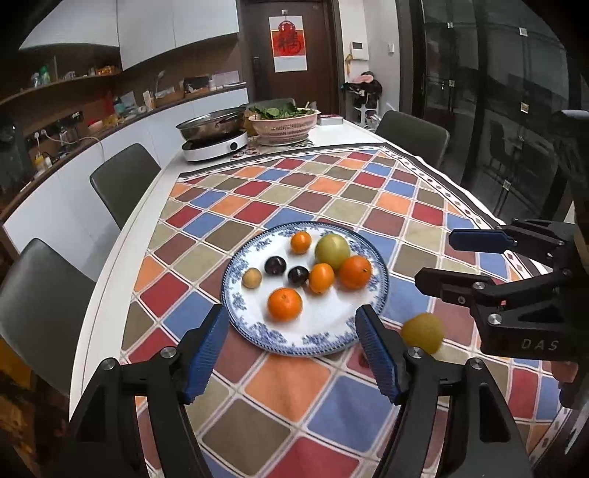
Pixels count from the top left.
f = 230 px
Which of these is tinier in real life, the large orange @ column 285, row 302 or the blue-and-white plate @ column 324, row 329?
Options: the large orange | the blue-and-white plate
the large orange
With the blue-and-white plate @ column 324, row 329 as reference, answer right or left: where is the green-yellow fruit @ column 424, row 332 in the image?
Options: right | left
right
Compared to the large orange @ column 285, row 302, is the green-yellow fruit @ column 424, row 332 more to the left or to the right in this photo?
Options: right | left
right
